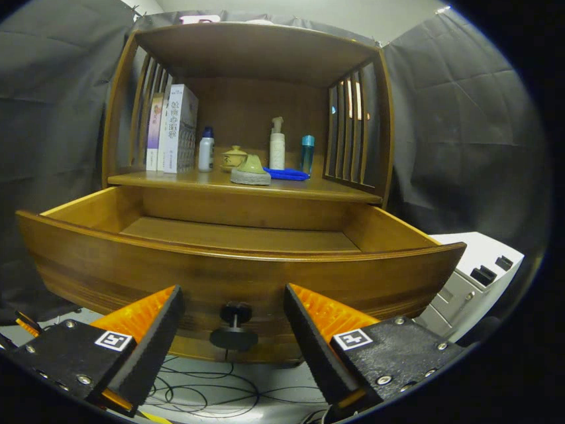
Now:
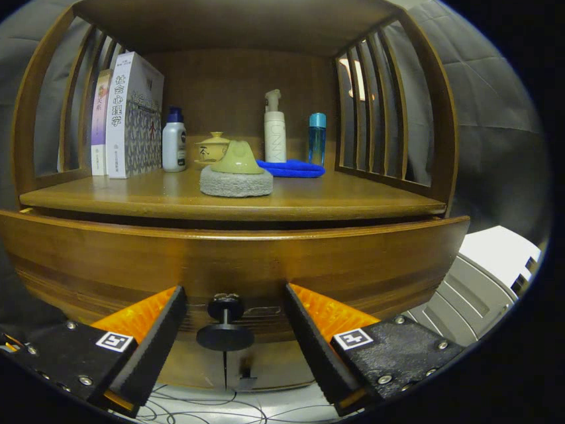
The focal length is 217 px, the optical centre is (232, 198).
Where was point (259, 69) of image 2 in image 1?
[269, 97]
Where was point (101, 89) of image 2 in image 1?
[156, 108]
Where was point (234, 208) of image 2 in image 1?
[250, 188]
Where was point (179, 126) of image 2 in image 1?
[211, 140]
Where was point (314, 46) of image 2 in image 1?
[312, 80]
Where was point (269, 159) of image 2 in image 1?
[271, 167]
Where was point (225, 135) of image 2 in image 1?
[242, 148]
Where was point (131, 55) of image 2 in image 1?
[182, 87]
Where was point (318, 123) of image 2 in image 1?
[308, 143]
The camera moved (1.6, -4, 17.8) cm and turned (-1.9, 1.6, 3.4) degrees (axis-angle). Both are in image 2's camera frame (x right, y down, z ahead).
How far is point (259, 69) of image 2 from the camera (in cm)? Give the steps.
Same point in image 1: (269, 97)
Lens distortion: too large to triangulate
Estimated depth: about 43.8 cm
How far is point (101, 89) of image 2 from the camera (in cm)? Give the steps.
Same point in image 1: (156, 108)
Lens distortion: too large to triangulate
Estimated depth: about 29.8 cm
